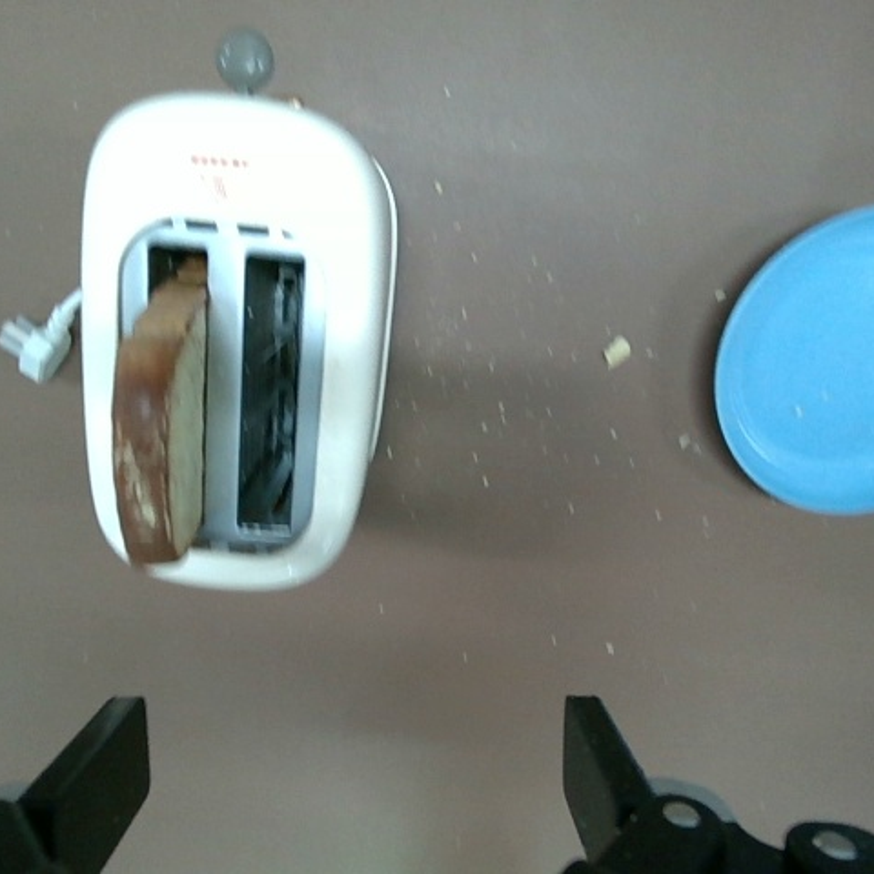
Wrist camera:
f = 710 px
1. In this image, is the blue plate at (847, 359) less than 30 cm from the tips of the fingers? Reply YES or NO.
NO.
2. In the left-right direction, how far is the bread slice at (161, 374) from the fingers? Reply in plain English.
Should be 7.4 cm to the left.
3. How much approach distance remains between the fingertips and the bread slice at (161, 374)? Reply in plain English.
That'd be 8.9 cm.
